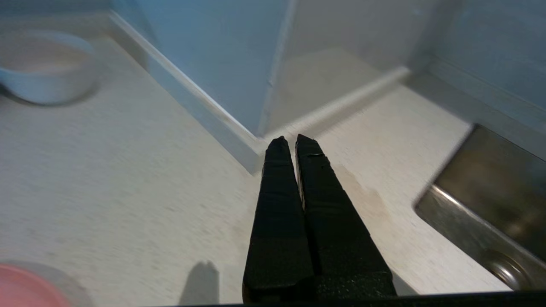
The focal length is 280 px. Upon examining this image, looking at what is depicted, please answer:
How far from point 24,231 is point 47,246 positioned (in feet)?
0.097

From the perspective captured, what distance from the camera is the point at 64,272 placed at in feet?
0.825

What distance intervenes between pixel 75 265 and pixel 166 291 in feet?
0.289

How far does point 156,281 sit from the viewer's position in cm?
26.5

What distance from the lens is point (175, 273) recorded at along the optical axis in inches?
10.84

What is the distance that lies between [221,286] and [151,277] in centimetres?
6.7

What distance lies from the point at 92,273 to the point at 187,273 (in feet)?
0.281

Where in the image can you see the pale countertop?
(127,178)

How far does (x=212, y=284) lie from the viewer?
0.276 m

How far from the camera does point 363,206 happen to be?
38.7 cm

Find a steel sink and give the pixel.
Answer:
[481,213]

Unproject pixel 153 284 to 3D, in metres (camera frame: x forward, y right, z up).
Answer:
(0.263, -0.114, -0.122)

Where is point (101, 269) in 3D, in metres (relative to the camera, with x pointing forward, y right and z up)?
(0.261, -0.163, -0.107)

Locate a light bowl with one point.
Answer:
[45, 72]

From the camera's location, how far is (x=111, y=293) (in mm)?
249

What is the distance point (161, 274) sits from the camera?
27.1cm

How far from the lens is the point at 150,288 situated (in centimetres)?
26.0
